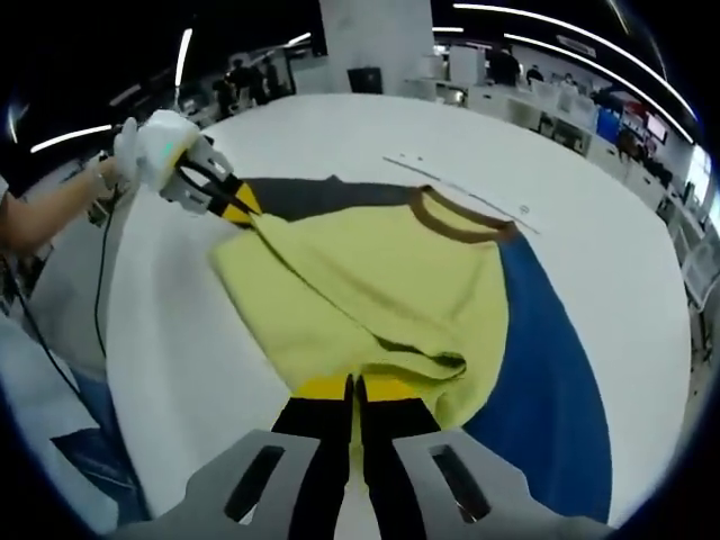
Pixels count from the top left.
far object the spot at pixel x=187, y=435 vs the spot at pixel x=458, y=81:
The spot at pixel x=458, y=81
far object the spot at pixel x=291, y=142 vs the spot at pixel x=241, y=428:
The spot at pixel x=291, y=142
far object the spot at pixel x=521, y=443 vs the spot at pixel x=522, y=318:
The spot at pixel x=522, y=318
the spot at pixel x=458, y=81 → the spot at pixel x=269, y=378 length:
2528 mm
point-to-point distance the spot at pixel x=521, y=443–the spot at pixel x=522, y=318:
107 mm
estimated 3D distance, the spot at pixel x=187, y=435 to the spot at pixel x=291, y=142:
622 mm
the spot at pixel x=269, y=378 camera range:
166 mm
